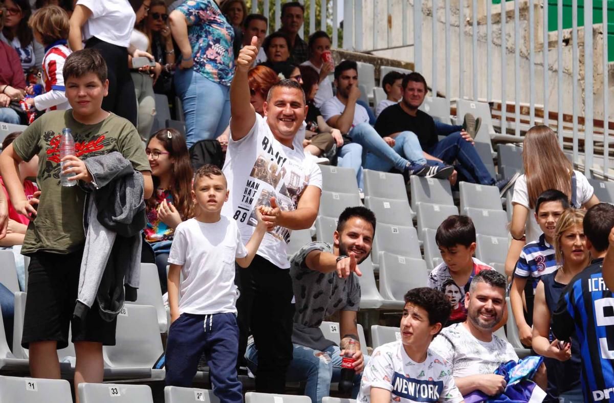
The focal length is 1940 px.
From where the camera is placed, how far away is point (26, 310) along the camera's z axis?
22.0 ft

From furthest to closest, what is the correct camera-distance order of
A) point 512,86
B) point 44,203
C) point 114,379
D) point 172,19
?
1. point 512,86
2. point 172,19
3. point 114,379
4. point 44,203

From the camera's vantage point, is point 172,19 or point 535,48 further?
point 535,48

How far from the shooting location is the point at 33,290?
6.66 meters

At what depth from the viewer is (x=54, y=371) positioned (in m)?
6.86

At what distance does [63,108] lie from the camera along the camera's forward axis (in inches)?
404

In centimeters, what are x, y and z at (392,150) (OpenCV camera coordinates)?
(61, -37, 1387)

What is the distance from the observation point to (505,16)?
18047 millimetres

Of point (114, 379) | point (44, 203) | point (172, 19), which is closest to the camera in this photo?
point (44, 203)

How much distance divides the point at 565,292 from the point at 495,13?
13.2 m

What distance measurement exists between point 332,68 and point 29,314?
28.5 feet

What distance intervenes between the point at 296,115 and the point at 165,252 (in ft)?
6.46

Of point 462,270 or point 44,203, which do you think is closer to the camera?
point 44,203

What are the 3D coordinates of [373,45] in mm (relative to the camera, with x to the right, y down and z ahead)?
(645, -1510, 18781)

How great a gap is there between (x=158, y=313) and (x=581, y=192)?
242cm

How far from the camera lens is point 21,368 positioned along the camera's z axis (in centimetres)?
754

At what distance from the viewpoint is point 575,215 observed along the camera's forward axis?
7996 millimetres

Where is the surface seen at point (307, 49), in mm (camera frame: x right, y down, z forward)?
(2, -1281, 16359)

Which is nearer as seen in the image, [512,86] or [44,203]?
[44,203]

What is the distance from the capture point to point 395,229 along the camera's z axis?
39.6ft

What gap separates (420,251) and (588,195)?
251cm

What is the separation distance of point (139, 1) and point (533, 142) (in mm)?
3436

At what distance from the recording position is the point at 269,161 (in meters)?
7.58
